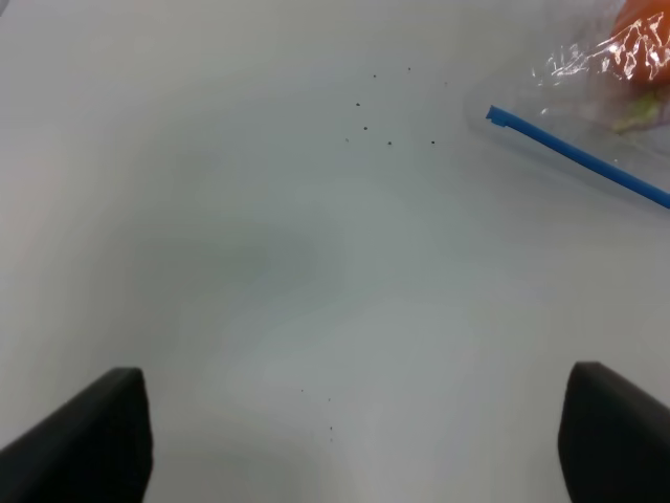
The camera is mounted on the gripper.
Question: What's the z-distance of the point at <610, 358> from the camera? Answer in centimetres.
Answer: About 40.1cm.

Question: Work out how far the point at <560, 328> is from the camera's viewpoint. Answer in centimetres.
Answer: 40.7cm from the camera.

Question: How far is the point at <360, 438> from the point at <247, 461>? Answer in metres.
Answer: Around 0.068m, point to point.

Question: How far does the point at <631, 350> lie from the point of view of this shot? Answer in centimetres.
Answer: About 40.4cm.

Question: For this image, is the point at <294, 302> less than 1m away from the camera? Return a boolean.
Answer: True

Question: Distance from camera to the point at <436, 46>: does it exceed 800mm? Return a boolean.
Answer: False

